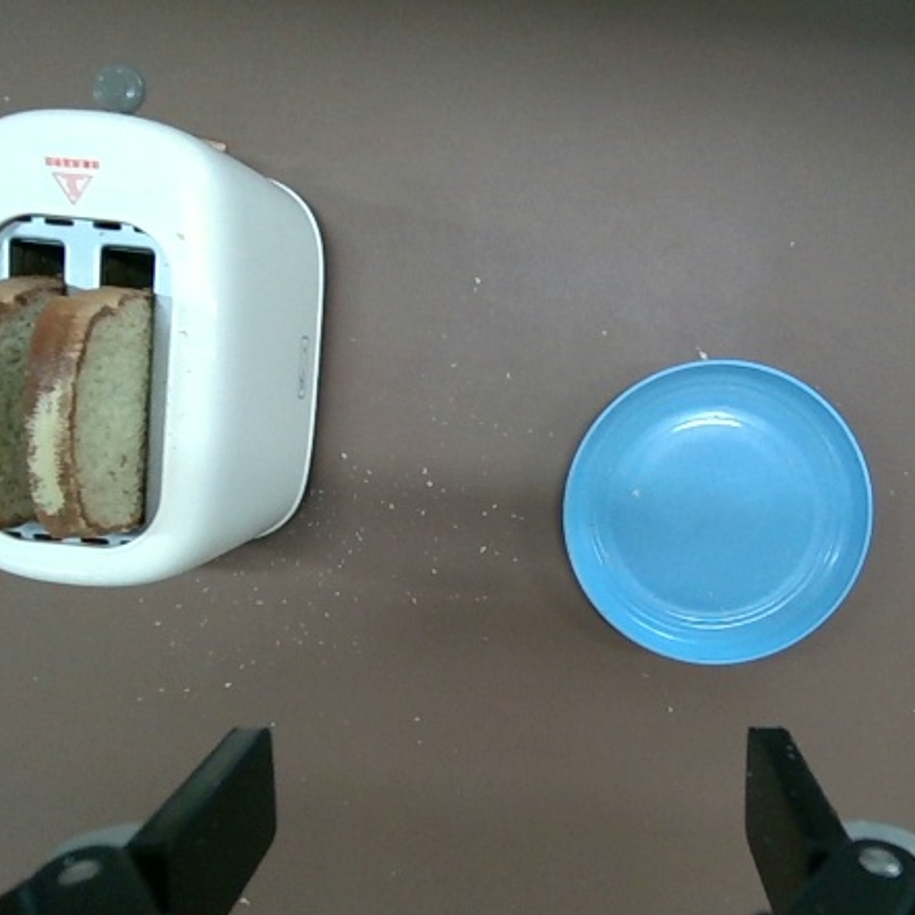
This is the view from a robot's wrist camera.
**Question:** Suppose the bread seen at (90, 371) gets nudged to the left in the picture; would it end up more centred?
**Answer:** no

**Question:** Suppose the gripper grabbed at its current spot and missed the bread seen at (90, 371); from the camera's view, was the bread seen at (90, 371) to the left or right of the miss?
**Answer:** left

